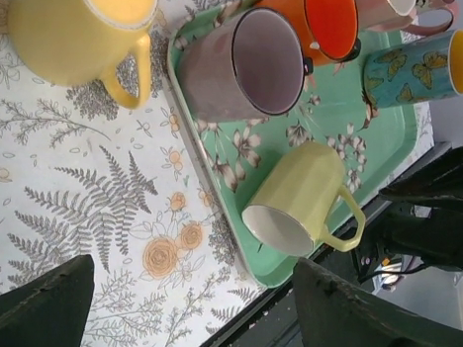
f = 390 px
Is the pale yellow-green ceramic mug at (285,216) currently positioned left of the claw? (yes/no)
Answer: no
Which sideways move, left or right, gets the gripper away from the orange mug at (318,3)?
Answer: left
